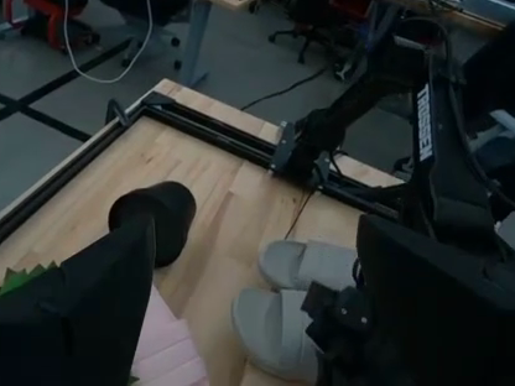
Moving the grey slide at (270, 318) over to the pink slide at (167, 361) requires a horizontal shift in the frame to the left.
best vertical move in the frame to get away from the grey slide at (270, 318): up
